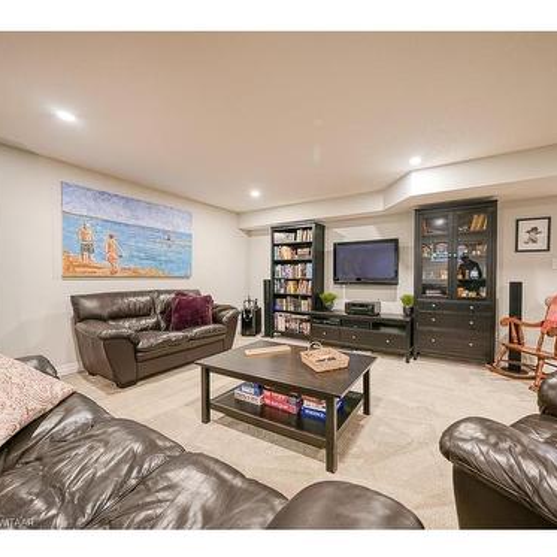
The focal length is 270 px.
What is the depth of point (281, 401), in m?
1.848
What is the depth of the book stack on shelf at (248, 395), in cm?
195.8
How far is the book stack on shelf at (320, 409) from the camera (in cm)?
177.9
